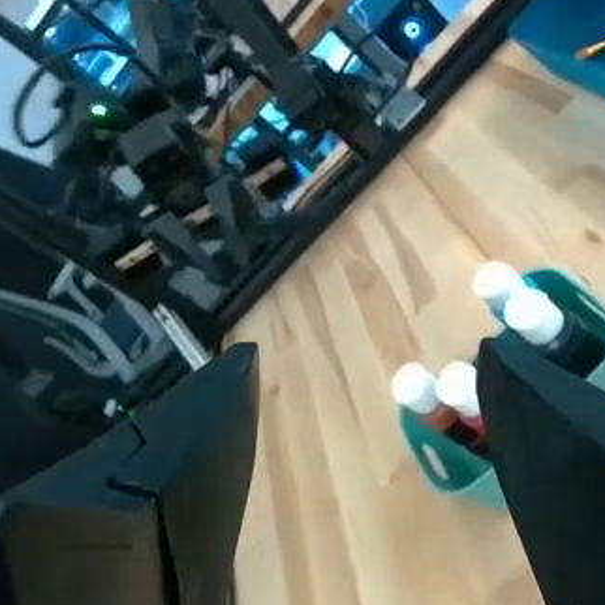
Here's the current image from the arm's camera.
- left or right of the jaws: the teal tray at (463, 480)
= right
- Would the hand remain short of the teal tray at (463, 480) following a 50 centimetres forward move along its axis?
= No
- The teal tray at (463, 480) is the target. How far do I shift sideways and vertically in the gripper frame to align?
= 8.2 centimetres to the right, then 22.2 centimetres down
